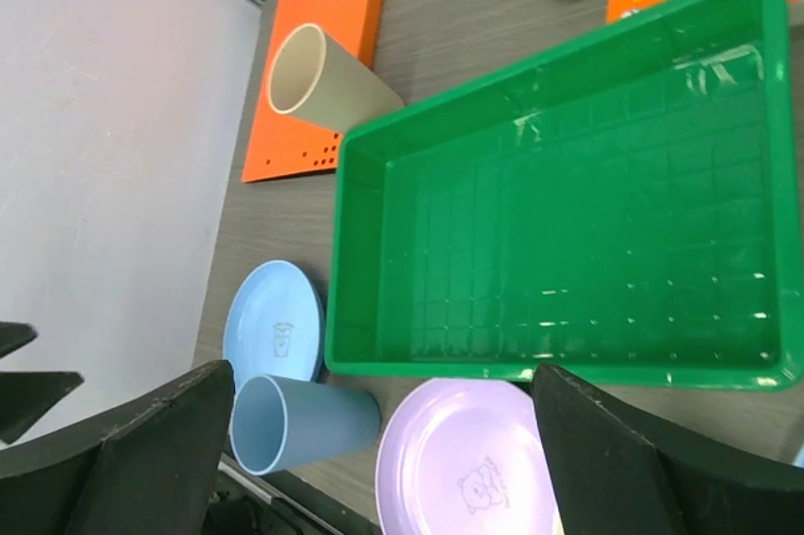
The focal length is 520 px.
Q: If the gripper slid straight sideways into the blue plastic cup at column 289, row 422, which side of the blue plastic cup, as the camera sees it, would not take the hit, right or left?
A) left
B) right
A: A
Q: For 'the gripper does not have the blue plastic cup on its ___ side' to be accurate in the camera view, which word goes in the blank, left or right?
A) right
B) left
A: A
